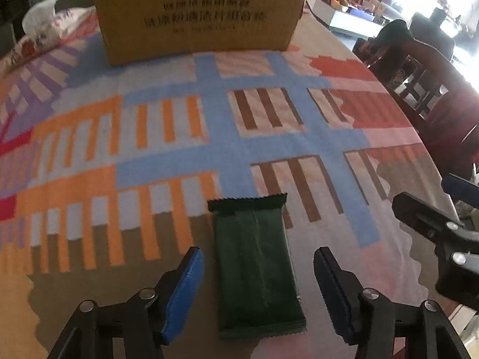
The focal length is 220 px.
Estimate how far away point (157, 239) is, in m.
0.134
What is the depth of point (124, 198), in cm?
14.0
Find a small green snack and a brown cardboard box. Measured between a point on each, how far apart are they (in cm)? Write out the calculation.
Small green snack: pixel (257, 286), depth ≈ 12.5 cm
Brown cardboard box: pixel (204, 17), depth ≈ 17.8 cm
Offset across the image ≈ 25.2 cm
Depth offset = 17.8 − 12.5 = 5.3 cm
Straight-line distance = √(offset across the image² + depth offset²) = √(25.2² + 5.3²) = 25.8 cm
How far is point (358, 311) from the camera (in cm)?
6.8
